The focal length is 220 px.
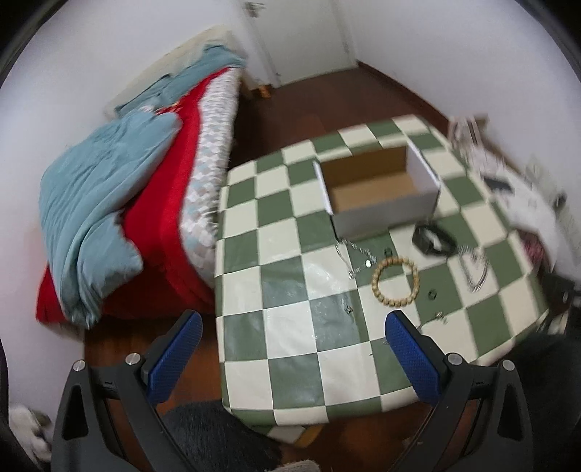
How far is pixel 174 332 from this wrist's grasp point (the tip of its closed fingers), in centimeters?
7.0

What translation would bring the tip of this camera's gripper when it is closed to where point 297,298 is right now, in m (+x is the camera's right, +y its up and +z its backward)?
(0.008, -0.046, -0.210)

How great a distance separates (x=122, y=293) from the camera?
54.8 centimetres

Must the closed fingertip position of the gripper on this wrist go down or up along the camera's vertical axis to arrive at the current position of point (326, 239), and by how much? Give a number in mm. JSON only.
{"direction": "up", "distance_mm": 47}

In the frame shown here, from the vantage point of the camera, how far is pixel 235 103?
101.5 centimetres

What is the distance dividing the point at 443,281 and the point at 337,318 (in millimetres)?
173

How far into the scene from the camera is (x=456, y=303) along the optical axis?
0.26 m

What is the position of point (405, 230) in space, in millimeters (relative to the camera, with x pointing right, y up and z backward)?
(188, 26, -336)

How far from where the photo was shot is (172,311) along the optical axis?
2.127 feet

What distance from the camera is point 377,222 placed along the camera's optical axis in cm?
32.9

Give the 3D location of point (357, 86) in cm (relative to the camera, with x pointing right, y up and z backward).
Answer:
(56.1, 137.3, -148.7)

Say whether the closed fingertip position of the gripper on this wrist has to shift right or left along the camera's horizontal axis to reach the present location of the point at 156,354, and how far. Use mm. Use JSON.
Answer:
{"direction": "left", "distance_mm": 53}

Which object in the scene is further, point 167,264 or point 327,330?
point 167,264

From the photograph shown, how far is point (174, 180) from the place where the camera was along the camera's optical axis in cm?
55.5

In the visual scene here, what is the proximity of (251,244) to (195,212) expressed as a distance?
19.9 centimetres

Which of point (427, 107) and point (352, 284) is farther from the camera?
point (427, 107)

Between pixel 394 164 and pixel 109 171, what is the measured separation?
87.6 cm

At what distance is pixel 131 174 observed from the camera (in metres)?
0.56

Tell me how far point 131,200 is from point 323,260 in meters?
0.64

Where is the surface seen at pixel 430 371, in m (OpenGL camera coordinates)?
(0.051, -0.046, -0.061)

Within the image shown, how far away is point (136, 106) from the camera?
151.3 cm

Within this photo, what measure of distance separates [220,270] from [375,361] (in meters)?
0.31

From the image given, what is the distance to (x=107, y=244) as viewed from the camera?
1.349ft

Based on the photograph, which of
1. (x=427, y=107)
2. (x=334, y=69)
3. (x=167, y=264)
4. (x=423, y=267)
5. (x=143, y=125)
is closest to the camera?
(x=423, y=267)

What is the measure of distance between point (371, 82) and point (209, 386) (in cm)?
240.7

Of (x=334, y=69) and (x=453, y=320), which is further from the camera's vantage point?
(x=334, y=69)

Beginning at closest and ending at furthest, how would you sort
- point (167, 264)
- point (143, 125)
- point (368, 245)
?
point (368, 245)
point (167, 264)
point (143, 125)
